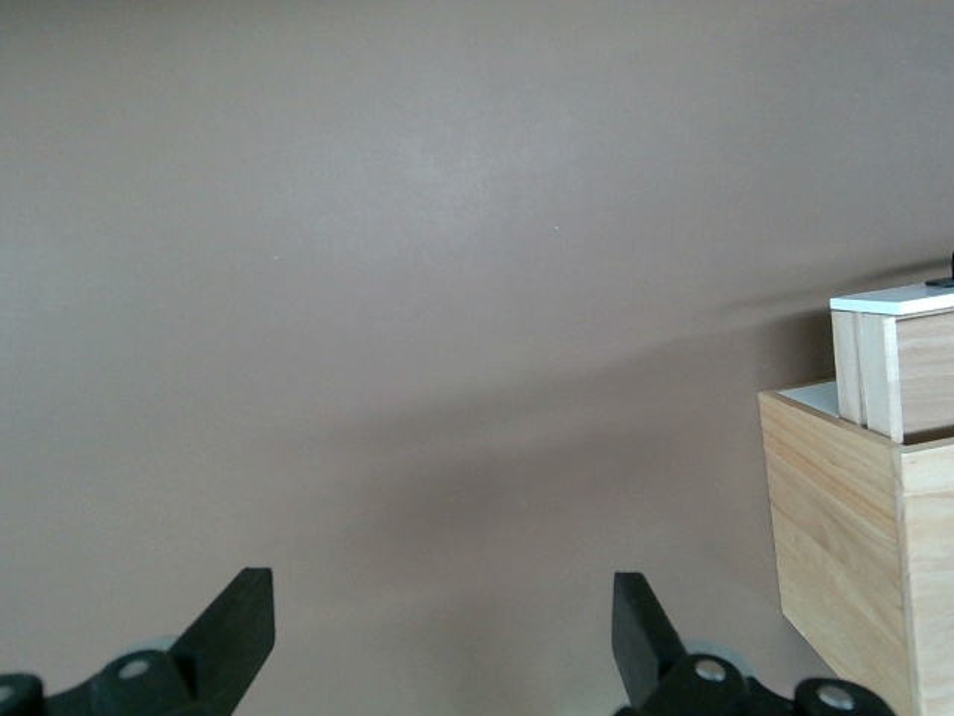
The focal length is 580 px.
| forward gap from the fingertips along the gripper's axis to the box at pixel (x=862, y=500) (cm) | 28 |
| the box at pixel (x=862, y=500) L/R of the gripper | right |
